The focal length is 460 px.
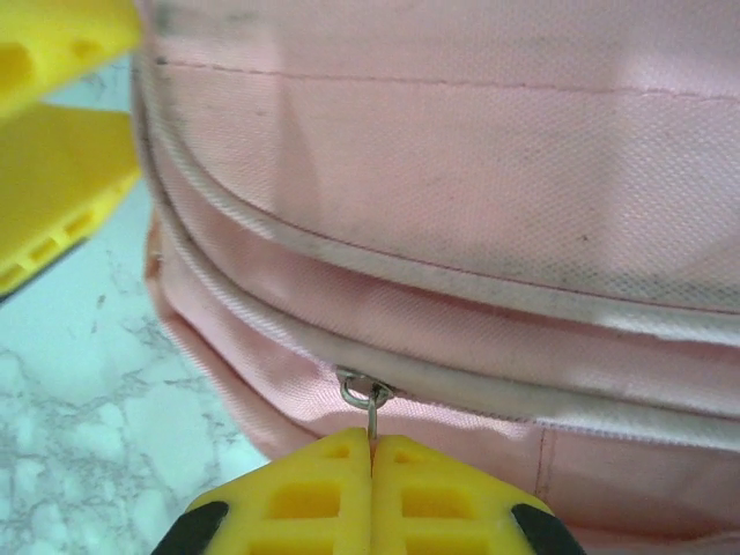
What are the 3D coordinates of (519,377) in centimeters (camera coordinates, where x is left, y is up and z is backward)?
(-2.9, -1.9, -8.8)

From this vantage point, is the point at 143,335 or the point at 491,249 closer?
the point at 491,249

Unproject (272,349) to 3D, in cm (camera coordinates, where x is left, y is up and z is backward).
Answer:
(2.5, -1.8, -11.7)

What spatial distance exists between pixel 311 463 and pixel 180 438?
0.166 meters

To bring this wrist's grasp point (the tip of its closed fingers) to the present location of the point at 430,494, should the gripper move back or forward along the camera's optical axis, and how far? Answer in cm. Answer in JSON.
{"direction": "back", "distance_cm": 2.2}

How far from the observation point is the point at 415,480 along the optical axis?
0.233 feet

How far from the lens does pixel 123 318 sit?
0.239m

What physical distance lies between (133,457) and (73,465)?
0.041m

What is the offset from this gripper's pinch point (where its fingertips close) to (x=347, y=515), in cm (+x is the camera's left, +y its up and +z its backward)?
(0.4, 0.4, 3.2)

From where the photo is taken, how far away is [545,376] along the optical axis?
0.087m

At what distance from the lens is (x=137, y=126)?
12.4 cm

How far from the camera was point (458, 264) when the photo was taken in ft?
0.289

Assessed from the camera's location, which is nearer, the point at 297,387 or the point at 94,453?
the point at 297,387

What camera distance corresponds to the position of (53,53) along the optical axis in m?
0.068

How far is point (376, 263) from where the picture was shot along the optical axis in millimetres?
93

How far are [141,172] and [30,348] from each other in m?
0.199

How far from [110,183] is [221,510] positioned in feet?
0.338

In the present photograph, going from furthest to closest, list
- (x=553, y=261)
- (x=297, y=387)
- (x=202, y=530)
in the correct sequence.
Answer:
(x=297, y=387), (x=553, y=261), (x=202, y=530)

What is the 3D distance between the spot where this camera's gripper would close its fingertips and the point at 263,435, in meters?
0.047

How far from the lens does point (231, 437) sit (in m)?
0.206

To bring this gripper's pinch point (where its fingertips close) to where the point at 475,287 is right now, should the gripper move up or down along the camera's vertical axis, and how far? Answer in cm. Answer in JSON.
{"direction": "up", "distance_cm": 3.5}

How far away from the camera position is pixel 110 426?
0.756 ft

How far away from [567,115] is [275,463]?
79mm

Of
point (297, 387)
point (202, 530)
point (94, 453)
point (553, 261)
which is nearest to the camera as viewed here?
point (202, 530)

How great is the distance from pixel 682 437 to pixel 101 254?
0.888ft

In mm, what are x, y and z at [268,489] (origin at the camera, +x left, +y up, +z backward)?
(15, -32, -69)

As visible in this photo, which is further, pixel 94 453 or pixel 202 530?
pixel 94 453
